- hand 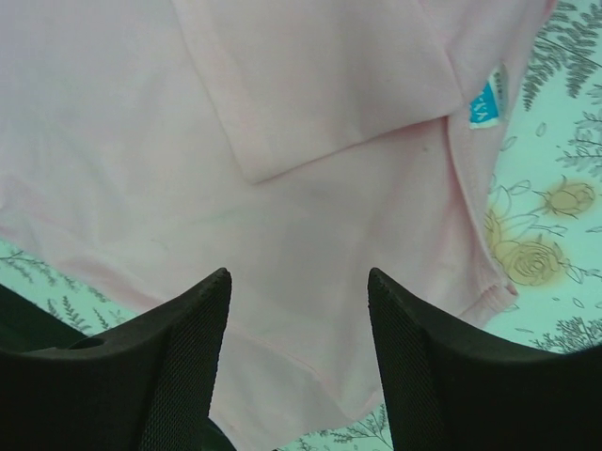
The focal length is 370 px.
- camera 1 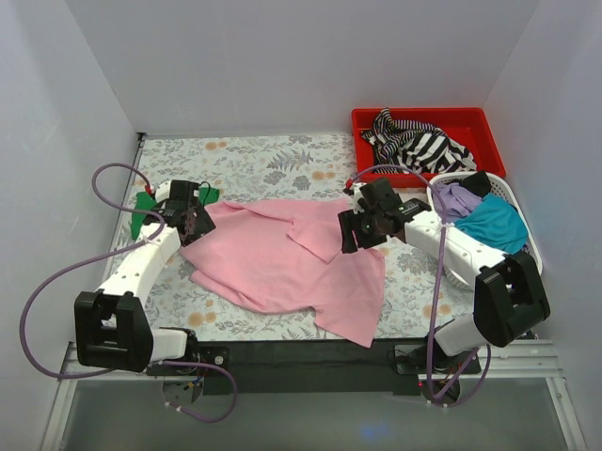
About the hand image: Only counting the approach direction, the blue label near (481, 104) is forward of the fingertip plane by 8 cm.
